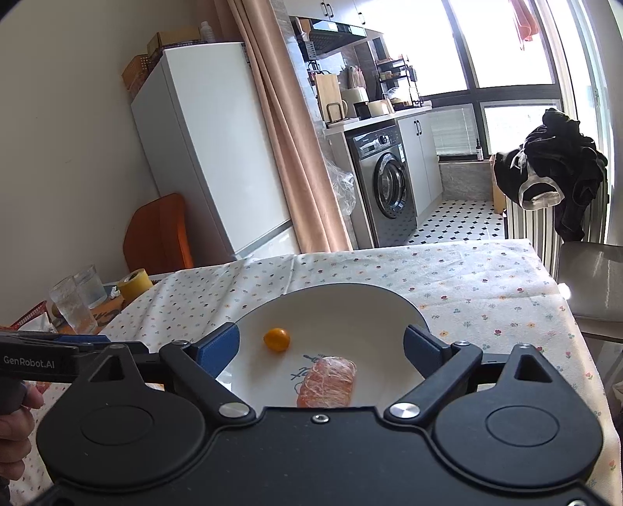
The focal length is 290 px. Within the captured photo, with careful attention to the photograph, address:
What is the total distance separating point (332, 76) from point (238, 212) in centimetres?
103.1

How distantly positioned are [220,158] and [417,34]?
230.9 centimetres

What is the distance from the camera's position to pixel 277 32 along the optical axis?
99.7cm

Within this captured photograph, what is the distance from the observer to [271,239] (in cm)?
118.7

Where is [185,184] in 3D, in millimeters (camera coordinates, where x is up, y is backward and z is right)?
(292, -1055, -539)

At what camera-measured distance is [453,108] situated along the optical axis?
214.9cm

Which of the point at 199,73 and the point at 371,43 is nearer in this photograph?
the point at 199,73

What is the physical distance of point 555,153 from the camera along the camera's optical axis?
0.662 metres

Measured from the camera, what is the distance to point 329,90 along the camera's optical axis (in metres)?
1.480

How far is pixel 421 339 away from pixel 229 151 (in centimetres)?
107.3

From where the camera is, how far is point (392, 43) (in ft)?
7.073

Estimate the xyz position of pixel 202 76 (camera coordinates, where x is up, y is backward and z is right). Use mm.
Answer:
(683, -877, -444)

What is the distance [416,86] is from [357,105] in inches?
30.91

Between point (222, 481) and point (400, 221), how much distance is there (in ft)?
6.548

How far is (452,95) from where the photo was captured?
6.825 feet

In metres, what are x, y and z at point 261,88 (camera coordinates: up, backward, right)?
(0.704, -1.055, -0.248)

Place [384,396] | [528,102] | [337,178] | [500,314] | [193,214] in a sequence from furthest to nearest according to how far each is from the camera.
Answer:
[528,102]
[337,178]
[193,214]
[500,314]
[384,396]

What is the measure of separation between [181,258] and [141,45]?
4.078ft

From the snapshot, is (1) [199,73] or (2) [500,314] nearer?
(2) [500,314]

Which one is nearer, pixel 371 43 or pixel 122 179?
pixel 122 179

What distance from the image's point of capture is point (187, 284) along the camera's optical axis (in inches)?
21.01

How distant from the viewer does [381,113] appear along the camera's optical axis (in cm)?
175.1

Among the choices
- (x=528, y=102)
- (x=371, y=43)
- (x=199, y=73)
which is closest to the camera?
(x=199, y=73)
